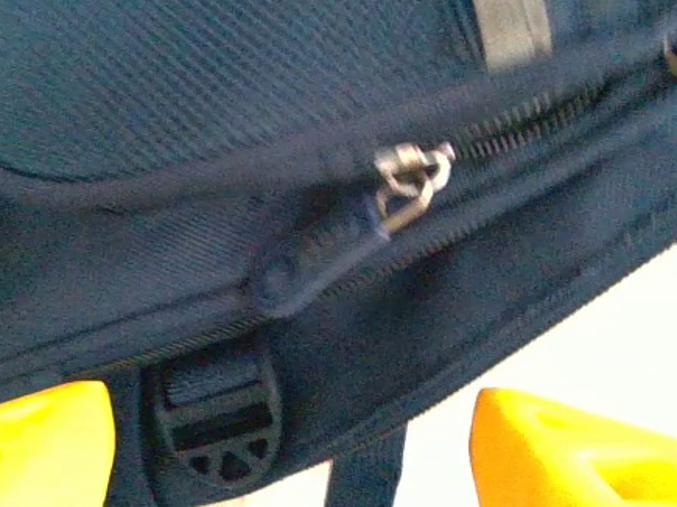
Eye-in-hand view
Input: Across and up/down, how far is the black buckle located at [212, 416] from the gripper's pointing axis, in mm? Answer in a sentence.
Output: In the gripper frame, pointing the fingers straight at the black buckle located at [212, 416] calls for a shift of 18 millimetres to the left and 34 millimetres down.
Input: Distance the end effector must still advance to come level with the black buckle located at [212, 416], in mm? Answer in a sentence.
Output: To be level with the black buckle located at [212, 416], the gripper must still advance 33 millimetres.
